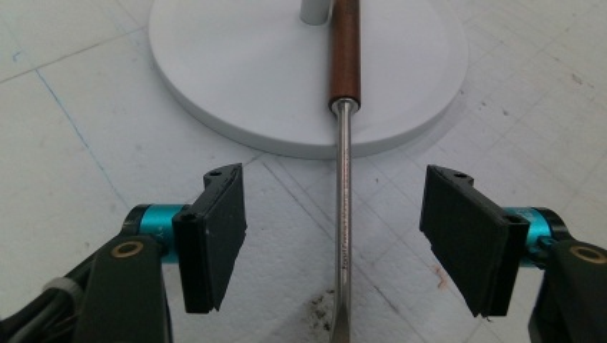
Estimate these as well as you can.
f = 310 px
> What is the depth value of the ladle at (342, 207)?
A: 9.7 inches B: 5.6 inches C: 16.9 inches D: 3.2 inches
B: 5.6 inches
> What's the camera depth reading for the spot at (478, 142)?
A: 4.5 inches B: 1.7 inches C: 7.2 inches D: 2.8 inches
C: 7.2 inches
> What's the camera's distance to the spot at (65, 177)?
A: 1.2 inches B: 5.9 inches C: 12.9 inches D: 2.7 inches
B: 5.9 inches
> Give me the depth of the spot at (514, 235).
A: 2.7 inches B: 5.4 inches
A: 2.7 inches
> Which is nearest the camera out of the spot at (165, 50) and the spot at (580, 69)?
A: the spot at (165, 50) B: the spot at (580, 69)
A: the spot at (165, 50)
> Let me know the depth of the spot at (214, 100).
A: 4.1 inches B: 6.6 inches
B: 6.6 inches
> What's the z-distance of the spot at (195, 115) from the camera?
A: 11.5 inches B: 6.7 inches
B: 6.7 inches
